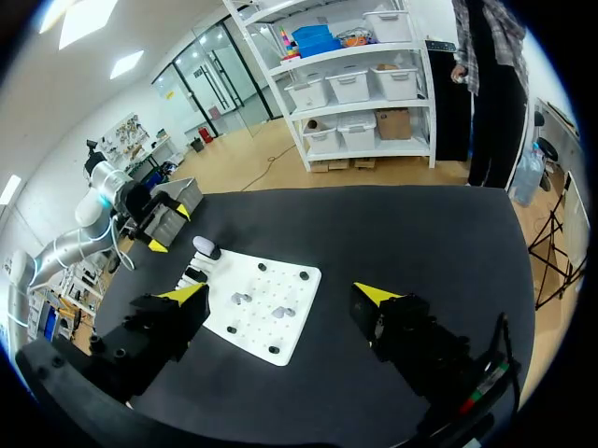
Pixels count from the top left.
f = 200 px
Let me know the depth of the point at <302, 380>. About 19.1cm.
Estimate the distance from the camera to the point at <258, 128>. About 342.8cm.
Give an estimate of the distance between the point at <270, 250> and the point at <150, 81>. About 548.8cm.
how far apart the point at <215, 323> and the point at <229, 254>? About 14.6cm.
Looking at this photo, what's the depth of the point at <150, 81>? About 310.1cm.
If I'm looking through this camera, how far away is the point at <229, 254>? About 38.7cm.
